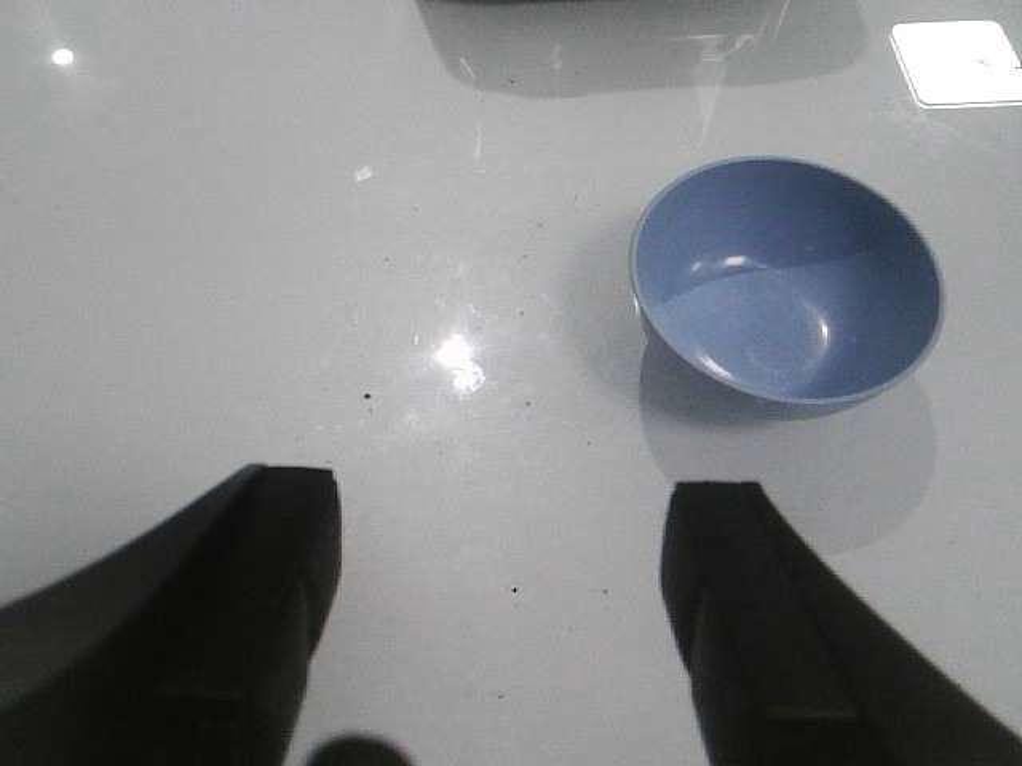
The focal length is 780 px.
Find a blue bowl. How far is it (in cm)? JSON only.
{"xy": [786, 280], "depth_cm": 40.4}
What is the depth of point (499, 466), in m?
0.360
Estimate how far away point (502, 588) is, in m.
0.332
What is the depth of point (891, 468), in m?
0.357
